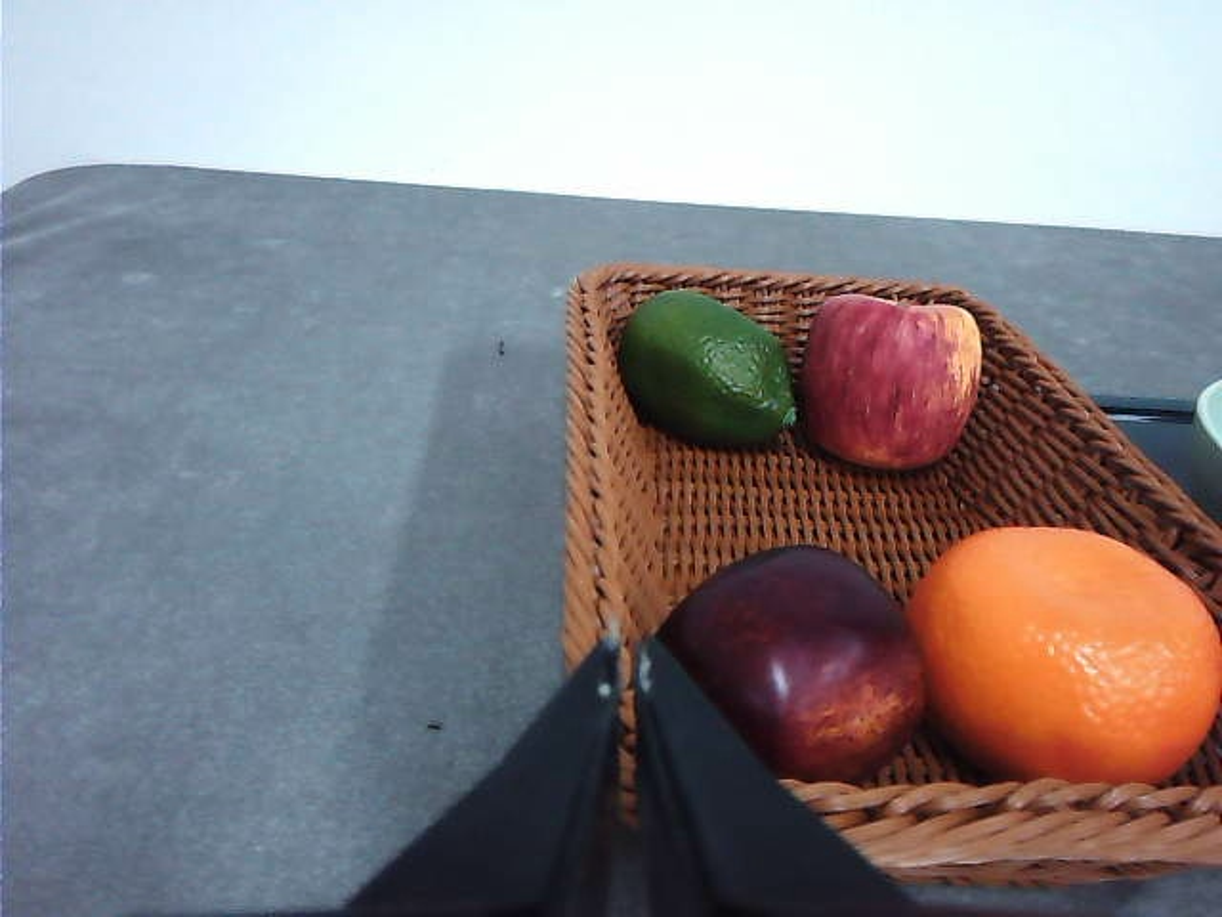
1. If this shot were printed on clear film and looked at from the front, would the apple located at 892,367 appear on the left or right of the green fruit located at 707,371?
Right.
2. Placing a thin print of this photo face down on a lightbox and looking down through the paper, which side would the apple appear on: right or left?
Left.
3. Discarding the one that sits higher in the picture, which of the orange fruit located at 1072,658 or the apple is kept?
The orange fruit.
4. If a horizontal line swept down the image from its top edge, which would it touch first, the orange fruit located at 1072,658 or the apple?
The apple.
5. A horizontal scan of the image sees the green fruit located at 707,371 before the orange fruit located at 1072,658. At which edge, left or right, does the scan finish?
Right.
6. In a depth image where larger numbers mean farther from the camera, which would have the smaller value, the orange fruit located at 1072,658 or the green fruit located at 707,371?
The orange fruit.
